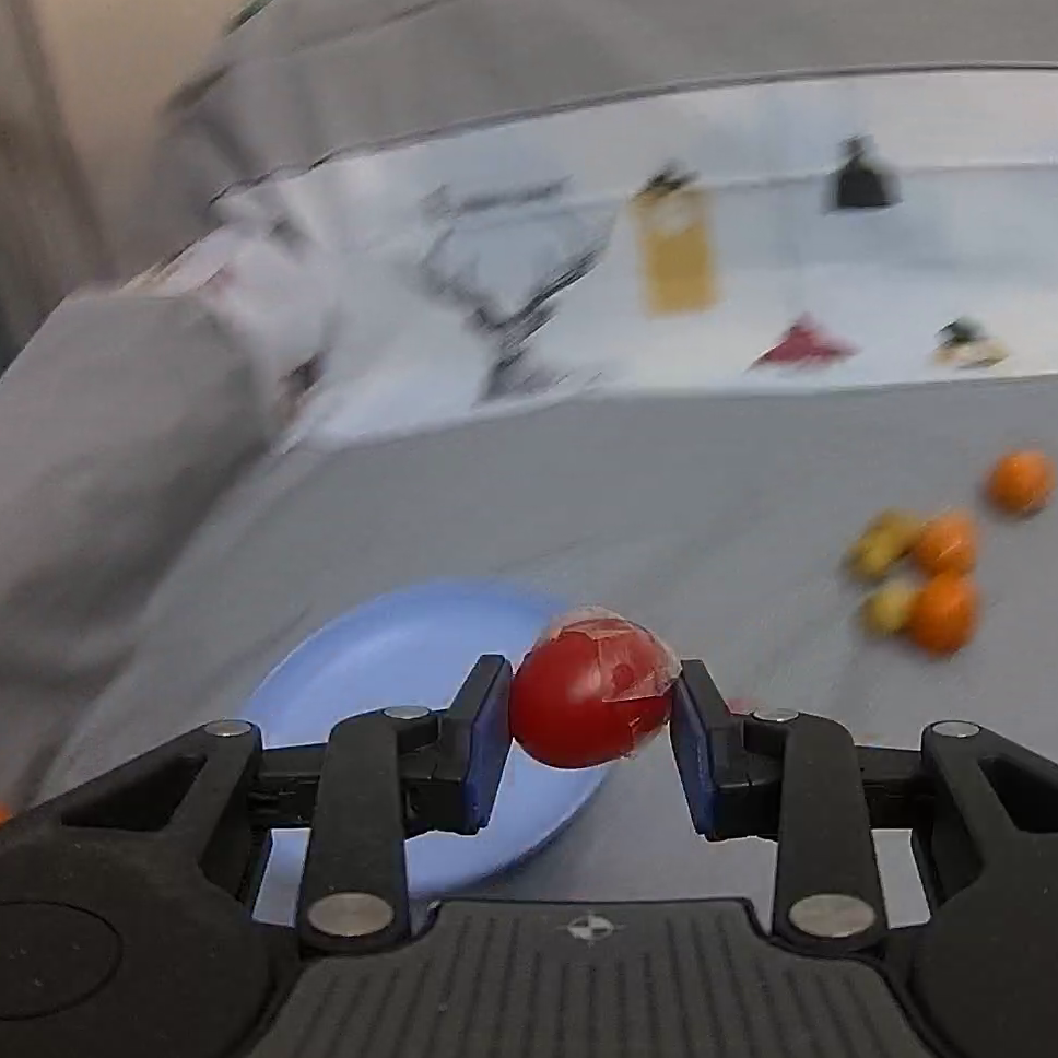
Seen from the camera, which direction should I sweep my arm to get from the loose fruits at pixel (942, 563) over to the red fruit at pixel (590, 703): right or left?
Left
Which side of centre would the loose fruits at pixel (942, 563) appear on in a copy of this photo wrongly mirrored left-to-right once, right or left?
Left
